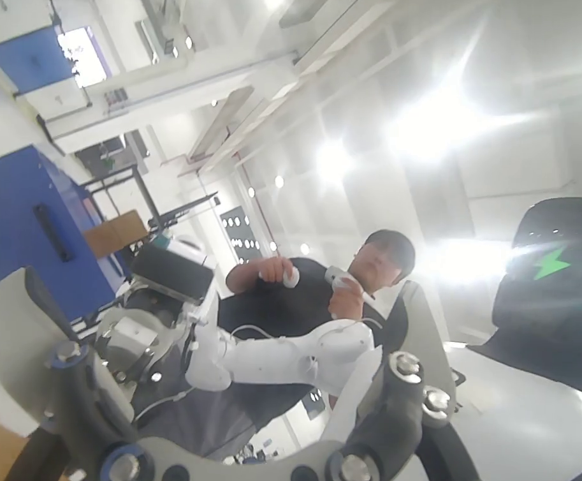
What is the direct line distance between the spot at (528, 145) and the spot at (442, 404), in metres? Number only. Answer: 5.10
The spot at (257, 32) vs the spot at (43, 73): is the first one nearer the camera? Answer: no
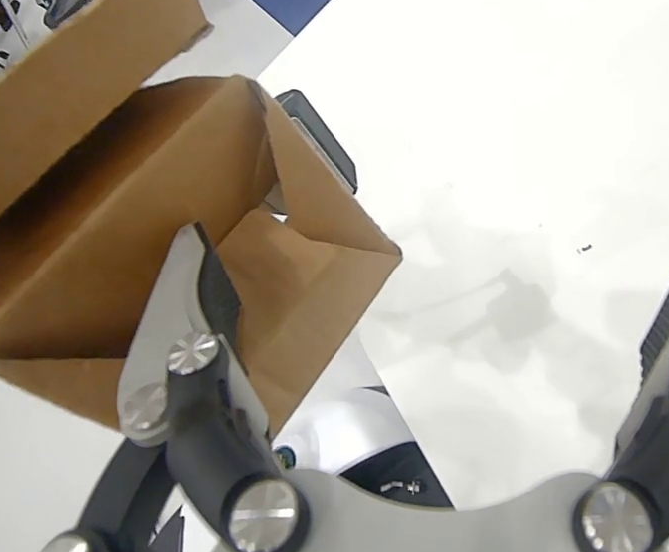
What is the direct line distance between the spot at (5, 248) and the spot at (658, 288), in metres? Number only. Answer: 0.37
The spot at (647, 260) vs the spot at (370, 169): is the first one nearer the camera? Answer: yes
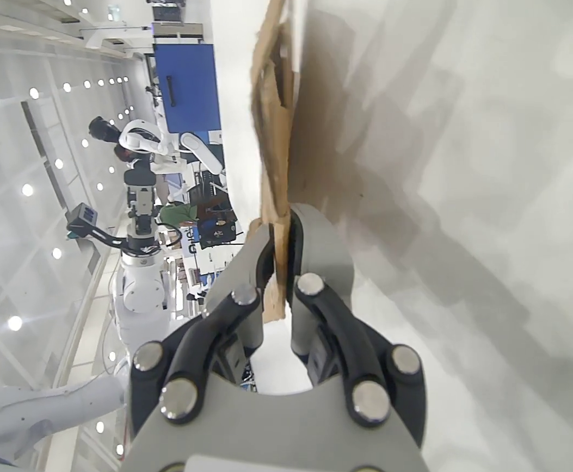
What is the direct line distance between the spot at (91, 145) and the spot at (251, 153), in metres? Number only. Answer: 7.32
The spot at (387, 293) vs the spot at (110, 127): is the first one nearer the camera? Answer: yes
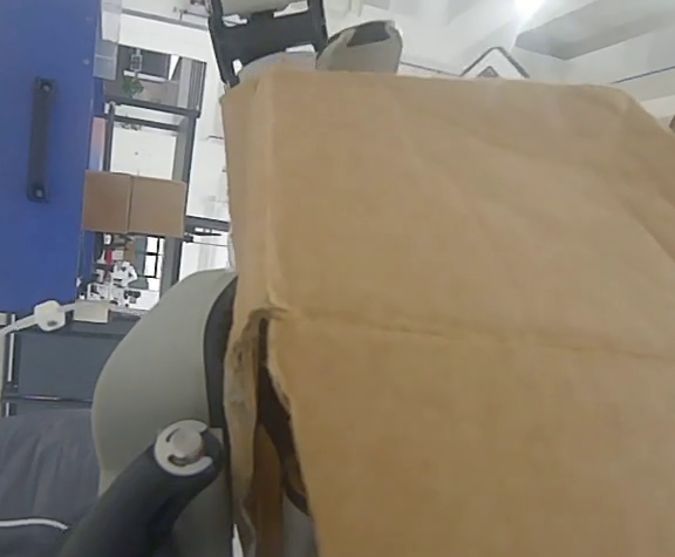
What is the direct line distance between the spot at (147, 335) and the spot at (544, 312), in metres? Number only. Answer: 0.07
The spot at (483, 455) vs the spot at (147, 335): is the first one nearer the camera? Answer: yes
